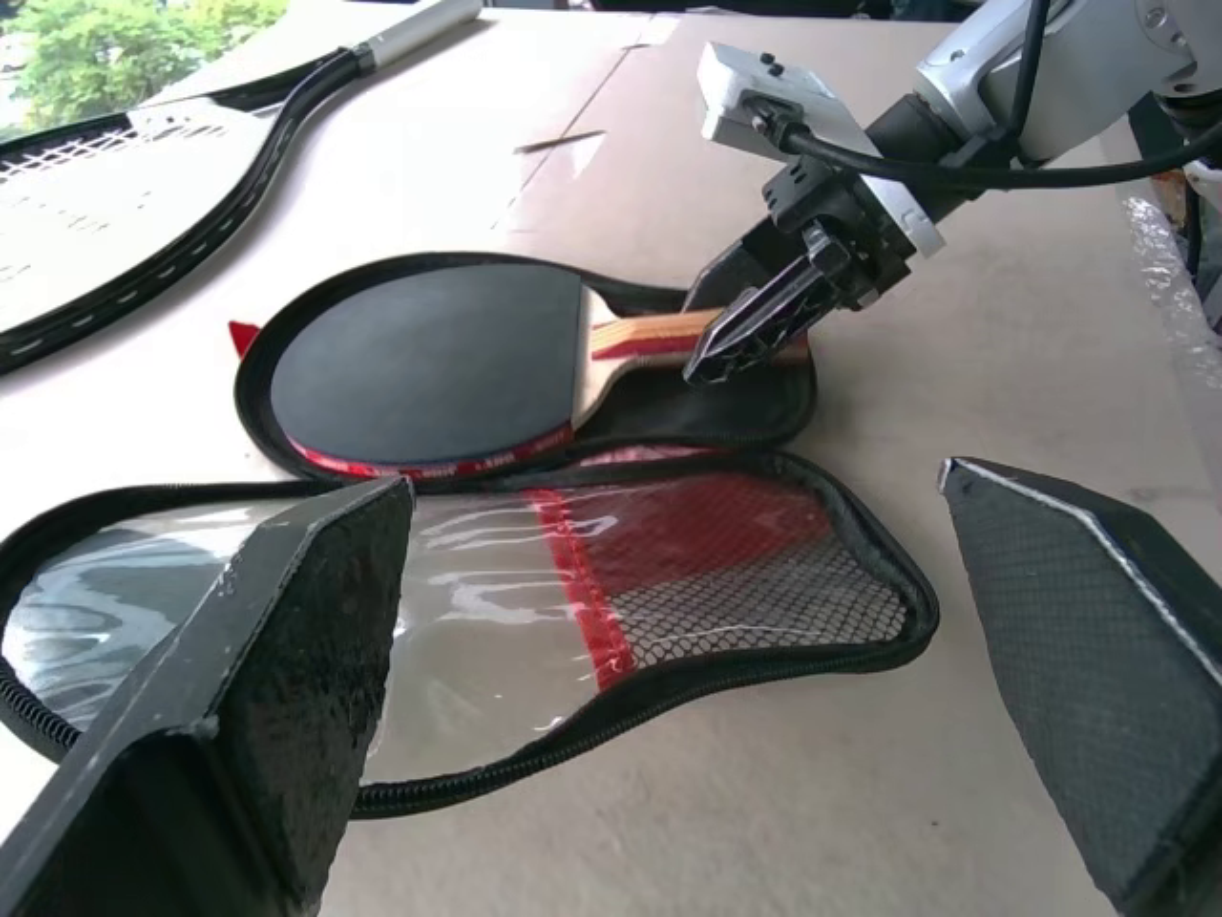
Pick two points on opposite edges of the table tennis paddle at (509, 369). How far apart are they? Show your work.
Real size ≈ 17.4 cm
Endpoints: (272, 373), (640, 367)
Apparent size = √((640 − 272)² + (373 − 367)²) = 368 px
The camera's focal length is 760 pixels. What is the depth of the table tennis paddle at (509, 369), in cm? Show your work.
Distance = focal length × real size / apparent size = 760 × 17.4 / 368 = 35.9 cm
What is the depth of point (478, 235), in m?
0.442
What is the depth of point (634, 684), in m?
0.192
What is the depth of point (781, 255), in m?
0.319
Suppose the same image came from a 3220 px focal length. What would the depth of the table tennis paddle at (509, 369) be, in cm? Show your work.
Distance = focal length × real size / apparent size = 3220 × 17.4 / 368 = 152.2 cm
